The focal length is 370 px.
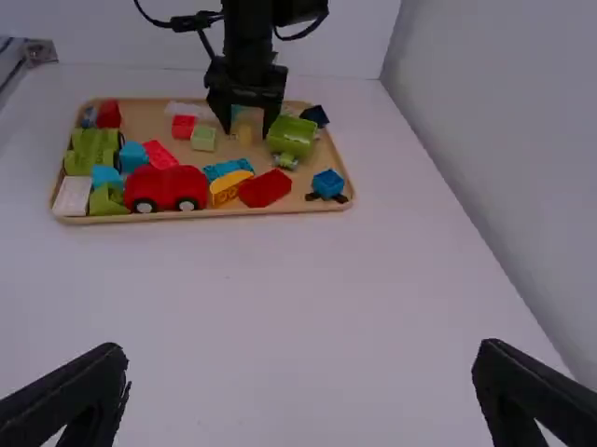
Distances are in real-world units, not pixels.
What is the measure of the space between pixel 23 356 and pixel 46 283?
0.245ft

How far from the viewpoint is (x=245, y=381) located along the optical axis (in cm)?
32.7

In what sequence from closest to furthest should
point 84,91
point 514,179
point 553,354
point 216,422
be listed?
point 216,422, point 553,354, point 514,179, point 84,91

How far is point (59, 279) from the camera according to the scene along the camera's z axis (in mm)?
367

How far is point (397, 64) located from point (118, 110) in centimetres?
53.9

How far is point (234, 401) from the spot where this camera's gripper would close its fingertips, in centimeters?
25.4

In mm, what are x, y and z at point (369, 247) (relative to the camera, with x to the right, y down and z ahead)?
(88, 24, 458)

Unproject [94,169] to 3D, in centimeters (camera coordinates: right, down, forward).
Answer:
(-24.6, -7.1, 43.6)

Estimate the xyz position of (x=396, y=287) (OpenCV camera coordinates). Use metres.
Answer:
(0.112, 0.068, 0.422)

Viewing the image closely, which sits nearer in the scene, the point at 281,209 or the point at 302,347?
the point at 302,347

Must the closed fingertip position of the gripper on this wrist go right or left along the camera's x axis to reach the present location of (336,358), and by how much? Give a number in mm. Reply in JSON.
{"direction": "right", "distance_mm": 35}

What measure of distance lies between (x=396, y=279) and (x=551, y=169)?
221mm

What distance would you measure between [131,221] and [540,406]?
432 mm

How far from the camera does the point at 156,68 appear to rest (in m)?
0.69

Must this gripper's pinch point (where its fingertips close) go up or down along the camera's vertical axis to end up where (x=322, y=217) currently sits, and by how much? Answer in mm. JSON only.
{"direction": "up", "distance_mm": 49}

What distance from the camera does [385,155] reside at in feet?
1.97

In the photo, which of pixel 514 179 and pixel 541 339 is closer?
pixel 541 339

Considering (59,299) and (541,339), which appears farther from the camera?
(541,339)

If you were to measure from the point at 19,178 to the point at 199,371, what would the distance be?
0.34 meters

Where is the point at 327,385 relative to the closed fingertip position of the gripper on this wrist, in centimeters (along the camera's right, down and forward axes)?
(2.5, 11.0, 24.0)

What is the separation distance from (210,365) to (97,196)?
0.24 meters

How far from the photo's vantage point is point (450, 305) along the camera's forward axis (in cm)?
41.6

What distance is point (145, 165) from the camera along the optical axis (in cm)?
46.6

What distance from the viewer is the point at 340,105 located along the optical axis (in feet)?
2.26

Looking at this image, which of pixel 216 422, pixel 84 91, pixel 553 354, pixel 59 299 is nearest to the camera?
pixel 216 422

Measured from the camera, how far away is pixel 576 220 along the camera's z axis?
0.40 meters

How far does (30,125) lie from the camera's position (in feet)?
1.71
